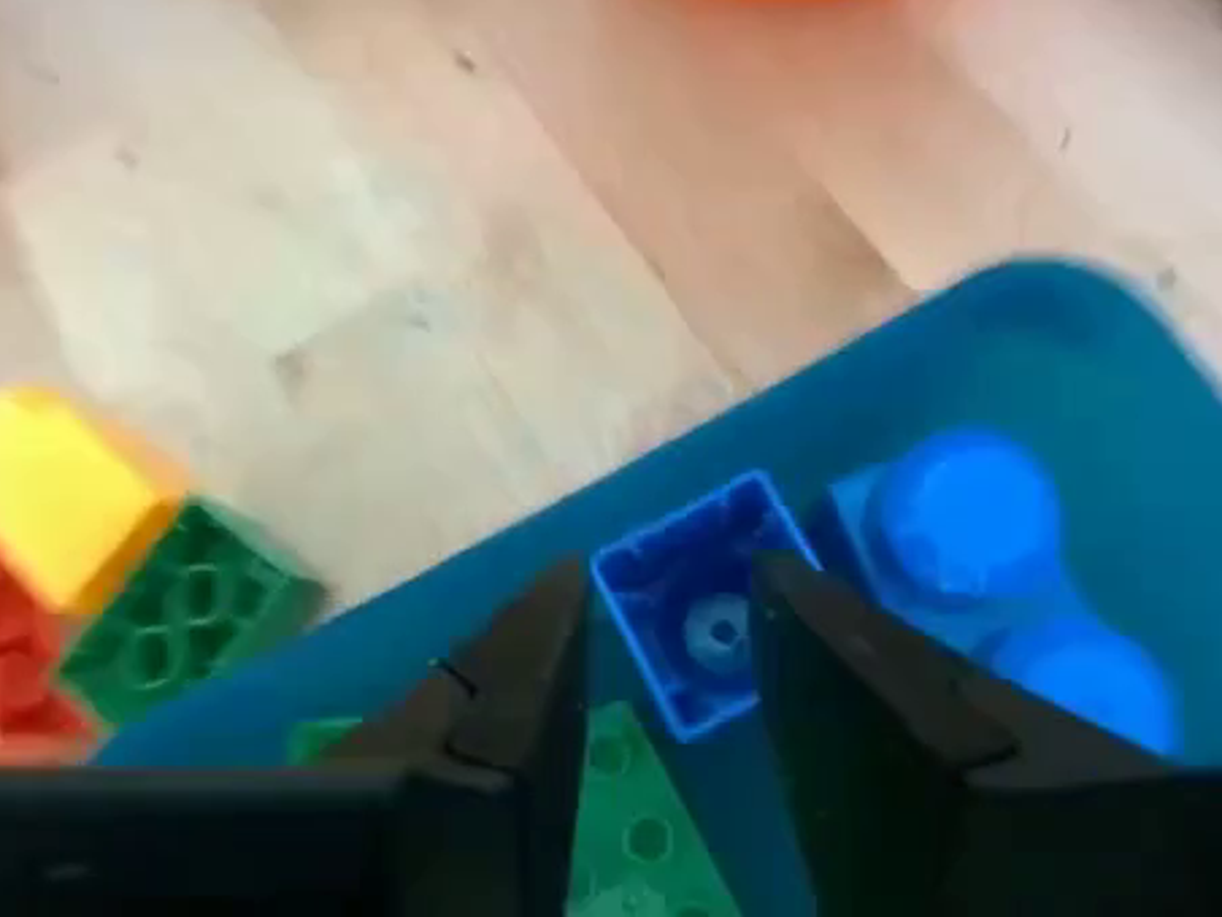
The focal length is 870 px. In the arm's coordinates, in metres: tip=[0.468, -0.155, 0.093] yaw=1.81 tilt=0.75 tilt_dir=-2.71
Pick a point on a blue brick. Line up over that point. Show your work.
Blue brick: pixel (671, 574)
Where the gripper would land: (683, 625)
Gap right in the image: about -0.001 m
Gap up in the image: about 0.008 m
Image right, in the arm's axes = (cos(yaw), sin(yaw)) = (cos(1.81), sin(1.81)) = (-0.237, 0.972)
Image up, in the arm's axes = (-sin(yaw), cos(yaw)) = (-0.972, -0.237)
Move = gap right * image right + gap up * image up = -0.001 * (-0.237, 0.972) + 0.008 * (-0.972, -0.237) = (-0.008, -0.003) m
New position = tip + move = (0.468, -0.155) + (-0.008, -0.003) = (0.460, -0.158) m
Length of the move = sqrt((-0.008)^2 + (-0.003)^2) = 0.009 m
Already lined up (within 0.02 m)? 0.009 < 0.02, so yes
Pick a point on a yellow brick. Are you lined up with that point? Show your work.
Yellow brick: pixel (77, 493)
Where the gripper would land: (683, 625)
Gap right in the image: about -0.127 m
Gap up in the image: about 0.031 m
Image right, in the arm's axes = (cos(yaw), sin(yaw)) = (cos(1.81), sin(1.81)) = (-0.237, 0.972)
Image up, in the arm's axes = (-sin(yaw), cos(yaw)) = (-0.972, -0.237)
Move = gap right * image right + gap up * image up = -0.127 * (-0.237, 0.972) + 0.031 * (-0.972, -0.237) = (0.000, -0.131) m
New position = tip + move = (0.468, -0.155) + (0.000, -0.131) = (0.468, -0.286) m
Length of the move = sqrt(0.000^2 + (-0.131)^2) = 0.131 m
Lined up (within 0.02 m)? 0.131 >= 0.02, so no
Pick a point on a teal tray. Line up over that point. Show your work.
Teal tray: pixel (1031, 353)
Where the gripper would land: (683, 625)
Gap right in the image: about 0.060 m
Gap up in the image: about 0.044 m
Image right, in the arm's axes = (cos(yaw), sin(yaw)) = (cos(1.81), sin(1.81)) = (-0.237, 0.972)
Image up, in the arm's axes = (-sin(yaw), cos(yaw)) = (-0.972, -0.237)
Move = gap right * image right + gap up * image up = 0.060 * (-0.237, 0.972) + 0.044 * (-0.972, -0.237) = (-0.057, 0.048) m
New position = tip + move = (0.468, -0.155) + (-0.057, 0.048) = (0.411, -0.107) m
Length of the move = sqrt((-0.057)^2 + 0.048^2) = 0.075 m
Already lined up (within 0.02 m)? 0.075 >= 0.02, so no
